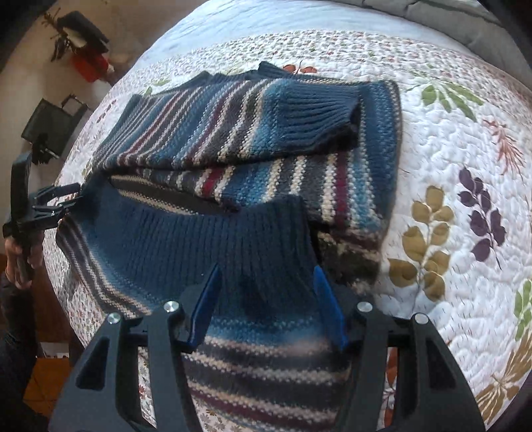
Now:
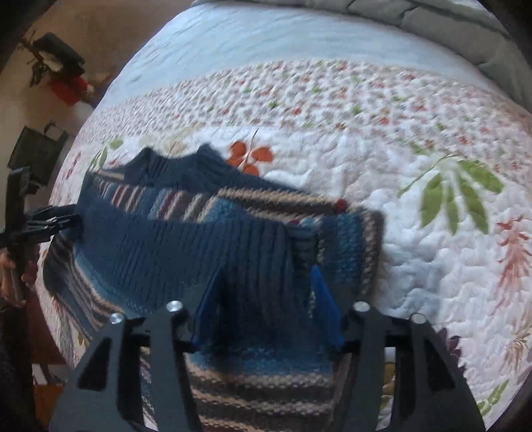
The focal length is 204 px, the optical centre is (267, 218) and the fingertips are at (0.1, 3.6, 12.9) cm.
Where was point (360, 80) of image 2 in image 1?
[373, 42]
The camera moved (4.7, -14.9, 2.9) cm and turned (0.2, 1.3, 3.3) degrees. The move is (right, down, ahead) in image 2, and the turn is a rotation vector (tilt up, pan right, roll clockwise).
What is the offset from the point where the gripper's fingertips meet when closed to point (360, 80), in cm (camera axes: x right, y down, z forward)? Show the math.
Same point in image 1: (373, 42)
Lens distortion: too large to triangulate
Estimated depth: about 19.7 cm
Right of the camera: about 12.0 cm
Down from the camera: about -17.6 cm
From the fingertips = (right, down, depth) - fingertips = (12.0, -17.6, 19.7) - (0.1, 3.6, 12.9) = (11.9, -21.2, 6.8) cm
Between the fingers? no
